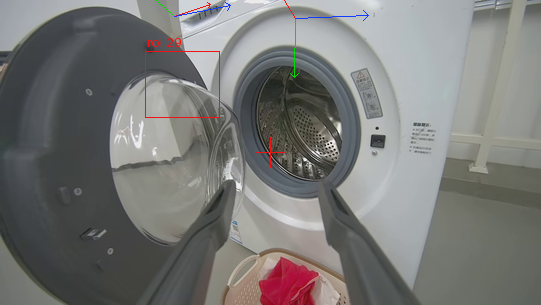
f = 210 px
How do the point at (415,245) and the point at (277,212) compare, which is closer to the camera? the point at (415,245)
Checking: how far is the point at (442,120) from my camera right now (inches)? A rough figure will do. 11 inches
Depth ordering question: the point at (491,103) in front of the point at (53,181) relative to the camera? no
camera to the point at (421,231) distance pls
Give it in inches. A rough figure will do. 13 inches
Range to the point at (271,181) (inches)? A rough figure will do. 22 inches
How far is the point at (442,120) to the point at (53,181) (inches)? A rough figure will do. 17 inches
